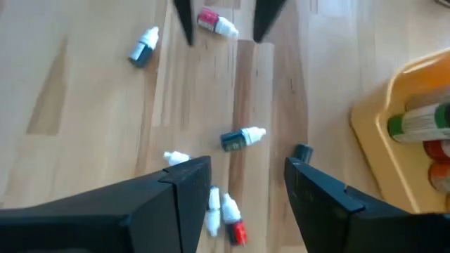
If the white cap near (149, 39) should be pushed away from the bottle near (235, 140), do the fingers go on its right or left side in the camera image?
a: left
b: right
b

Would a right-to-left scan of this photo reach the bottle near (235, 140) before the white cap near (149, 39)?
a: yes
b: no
a

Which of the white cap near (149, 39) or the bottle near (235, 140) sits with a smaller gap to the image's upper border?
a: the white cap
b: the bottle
a

